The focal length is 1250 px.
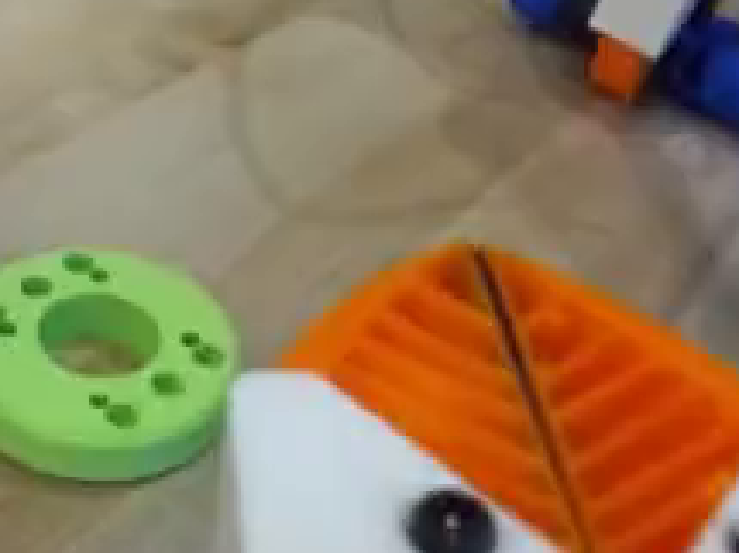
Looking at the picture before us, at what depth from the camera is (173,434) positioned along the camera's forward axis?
14.11 inches

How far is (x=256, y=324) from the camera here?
0.430 metres

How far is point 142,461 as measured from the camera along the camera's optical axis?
1.169 ft

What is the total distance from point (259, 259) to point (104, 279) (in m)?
0.076

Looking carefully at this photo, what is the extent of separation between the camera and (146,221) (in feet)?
1.509

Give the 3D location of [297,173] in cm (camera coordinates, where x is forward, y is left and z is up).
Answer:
(50.7, 3.0, 4.2)

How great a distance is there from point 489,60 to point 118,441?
337 millimetres

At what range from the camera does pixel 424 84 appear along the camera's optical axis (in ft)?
1.930

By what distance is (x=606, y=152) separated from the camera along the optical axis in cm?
57.3

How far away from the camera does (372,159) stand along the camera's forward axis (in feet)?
1.733

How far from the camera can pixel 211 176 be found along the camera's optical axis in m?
0.491

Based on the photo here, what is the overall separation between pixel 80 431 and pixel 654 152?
0.327 metres

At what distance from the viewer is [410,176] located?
52.3cm

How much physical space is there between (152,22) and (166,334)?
24.0 centimetres

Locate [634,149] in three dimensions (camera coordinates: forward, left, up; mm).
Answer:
(581, -116, 57)

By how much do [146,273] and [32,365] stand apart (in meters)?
0.058

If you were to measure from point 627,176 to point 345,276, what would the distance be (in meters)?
0.160

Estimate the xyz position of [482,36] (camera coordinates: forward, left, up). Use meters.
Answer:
(0.639, -0.055, 0.121)
